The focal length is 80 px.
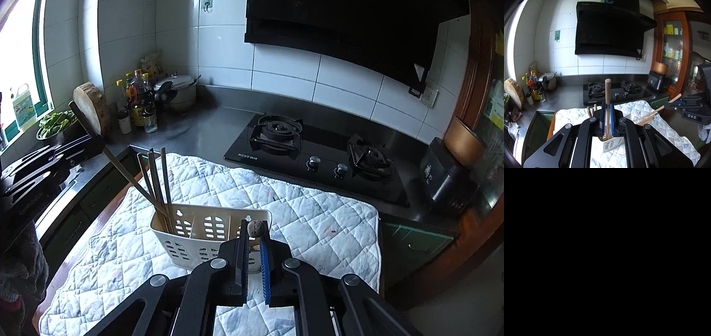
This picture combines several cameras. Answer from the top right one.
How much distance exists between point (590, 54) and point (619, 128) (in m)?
0.986

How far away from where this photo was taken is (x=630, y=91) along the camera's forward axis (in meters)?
0.910

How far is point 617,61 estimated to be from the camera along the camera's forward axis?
1.069m

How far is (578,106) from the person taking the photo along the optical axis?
0.601 m

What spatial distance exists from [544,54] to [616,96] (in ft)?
3.416

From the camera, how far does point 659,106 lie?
2.891 feet

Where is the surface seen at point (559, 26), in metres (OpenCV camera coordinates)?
(-0.616, -0.723, 0.661)

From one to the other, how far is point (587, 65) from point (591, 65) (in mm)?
48

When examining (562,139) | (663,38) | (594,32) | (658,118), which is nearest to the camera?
(562,139)

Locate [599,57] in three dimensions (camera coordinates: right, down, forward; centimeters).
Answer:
(-11.1, -33.2, 98.8)

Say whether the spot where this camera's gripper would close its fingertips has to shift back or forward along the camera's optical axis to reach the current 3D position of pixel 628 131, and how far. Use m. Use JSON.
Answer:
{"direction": "back", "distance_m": 0.068}

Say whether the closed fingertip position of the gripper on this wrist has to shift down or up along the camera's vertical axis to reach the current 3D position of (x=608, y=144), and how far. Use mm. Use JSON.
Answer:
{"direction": "down", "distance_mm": 198}

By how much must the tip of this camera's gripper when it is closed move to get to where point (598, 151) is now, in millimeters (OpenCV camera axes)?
(-45, 282, 141)

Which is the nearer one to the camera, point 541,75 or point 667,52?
point 541,75

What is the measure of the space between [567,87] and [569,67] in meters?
0.258

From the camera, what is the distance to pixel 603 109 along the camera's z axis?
10.0cm

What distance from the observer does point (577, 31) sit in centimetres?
69.8

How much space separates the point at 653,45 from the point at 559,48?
1451 millimetres

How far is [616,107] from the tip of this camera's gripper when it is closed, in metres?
0.493

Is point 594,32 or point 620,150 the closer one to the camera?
point 620,150

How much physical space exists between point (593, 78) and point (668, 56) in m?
1.208

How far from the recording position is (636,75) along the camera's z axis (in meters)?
1.219

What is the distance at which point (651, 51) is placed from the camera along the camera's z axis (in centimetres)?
115.6

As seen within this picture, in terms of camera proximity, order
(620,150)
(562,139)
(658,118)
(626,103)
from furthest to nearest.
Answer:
(626,103)
(658,118)
(620,150)
(562,139)

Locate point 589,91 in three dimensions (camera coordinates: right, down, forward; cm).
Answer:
(-19.0, 8.0, 77.0)

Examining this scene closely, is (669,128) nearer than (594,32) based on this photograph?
Yes

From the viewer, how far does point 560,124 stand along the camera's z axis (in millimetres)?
384
